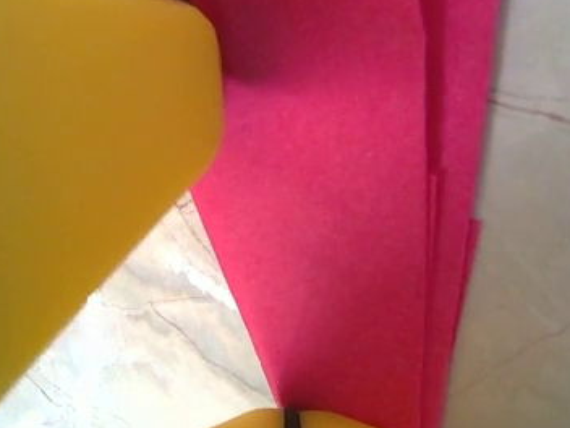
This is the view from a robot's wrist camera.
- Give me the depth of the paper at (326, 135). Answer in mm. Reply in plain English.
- I'd say 69 mm.
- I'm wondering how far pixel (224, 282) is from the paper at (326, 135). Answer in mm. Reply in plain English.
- Straight line: 33 mm.
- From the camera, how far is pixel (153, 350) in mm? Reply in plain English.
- 111 mm or so.
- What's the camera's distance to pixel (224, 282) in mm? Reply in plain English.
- It's roughly 93 mm from the lens.
